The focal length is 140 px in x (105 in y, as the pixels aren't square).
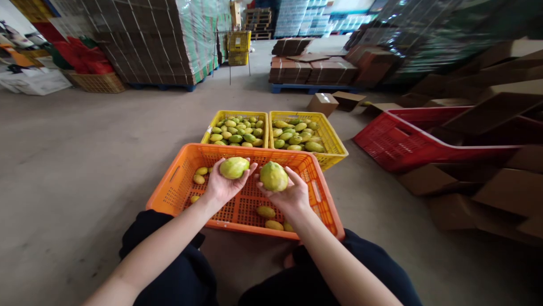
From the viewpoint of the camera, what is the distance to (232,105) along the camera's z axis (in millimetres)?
1502

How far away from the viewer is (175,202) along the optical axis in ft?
1.780

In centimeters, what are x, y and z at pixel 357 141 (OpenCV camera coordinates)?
(64.2, -12.0, 143.4)

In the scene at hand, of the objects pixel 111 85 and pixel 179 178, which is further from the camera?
pixel 111 85

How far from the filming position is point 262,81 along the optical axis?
2088mm

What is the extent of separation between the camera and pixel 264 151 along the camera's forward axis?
68.7 centimetres

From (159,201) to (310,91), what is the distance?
2138mm

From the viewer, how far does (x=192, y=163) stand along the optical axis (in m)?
0.676

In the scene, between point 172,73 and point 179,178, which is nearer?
point 179,178

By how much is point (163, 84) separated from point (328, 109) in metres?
1.943

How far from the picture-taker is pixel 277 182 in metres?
0.295

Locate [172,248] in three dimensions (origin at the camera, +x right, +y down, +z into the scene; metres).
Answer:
(-0.165, 0.221, 0.205)

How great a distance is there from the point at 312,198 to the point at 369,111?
62.43 inches

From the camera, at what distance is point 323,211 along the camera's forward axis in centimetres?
56.6

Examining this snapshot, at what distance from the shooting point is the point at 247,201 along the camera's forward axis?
754 mm

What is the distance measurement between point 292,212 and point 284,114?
3.147ft

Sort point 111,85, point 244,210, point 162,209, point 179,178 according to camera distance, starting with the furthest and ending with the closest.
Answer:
point 111,85
point 244,210
point 179,178
point 162,209

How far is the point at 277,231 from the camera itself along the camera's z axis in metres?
0.425

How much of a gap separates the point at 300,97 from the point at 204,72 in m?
1.326

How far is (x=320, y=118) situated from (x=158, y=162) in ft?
3.856

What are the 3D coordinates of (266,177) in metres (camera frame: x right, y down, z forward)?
(-0.011, 0.066, 0.303)

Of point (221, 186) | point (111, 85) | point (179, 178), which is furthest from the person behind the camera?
point (111, 85)

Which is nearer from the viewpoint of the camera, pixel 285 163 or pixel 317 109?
pixel 285 163
